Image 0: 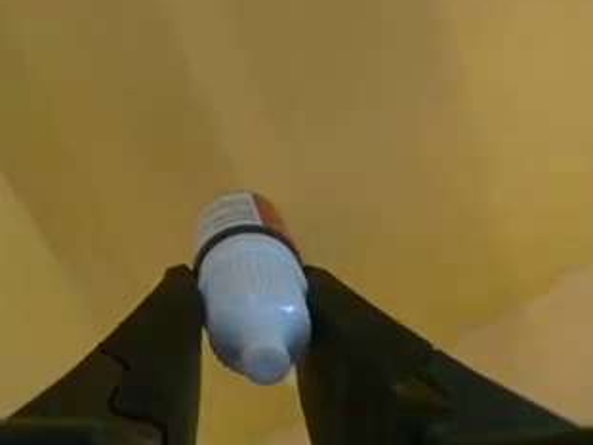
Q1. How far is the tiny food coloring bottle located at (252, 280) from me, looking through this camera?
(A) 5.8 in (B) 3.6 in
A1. (B) 3.6 in

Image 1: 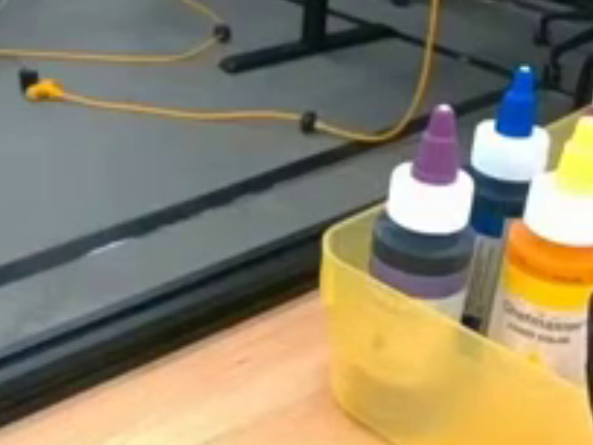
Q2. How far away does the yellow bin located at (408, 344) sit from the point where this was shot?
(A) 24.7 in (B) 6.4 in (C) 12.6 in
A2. (C) 12.6 in

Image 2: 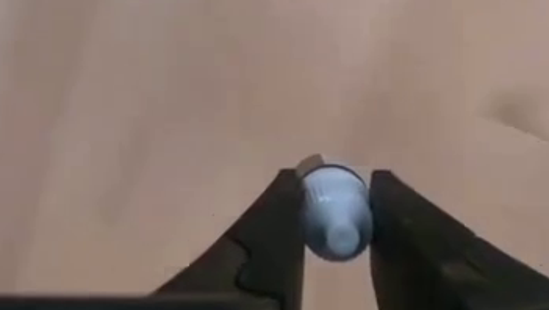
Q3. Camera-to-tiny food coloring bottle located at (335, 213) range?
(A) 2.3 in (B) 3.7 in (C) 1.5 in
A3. (B) 3.7 in

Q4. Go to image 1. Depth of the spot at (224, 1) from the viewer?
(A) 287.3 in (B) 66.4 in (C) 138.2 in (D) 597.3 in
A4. (C) 138.2 in

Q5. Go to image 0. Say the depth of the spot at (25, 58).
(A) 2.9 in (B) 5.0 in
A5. (B) 5.0 in

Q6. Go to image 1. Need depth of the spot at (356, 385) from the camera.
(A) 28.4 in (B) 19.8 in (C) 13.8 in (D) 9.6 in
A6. (C) 13.8 in

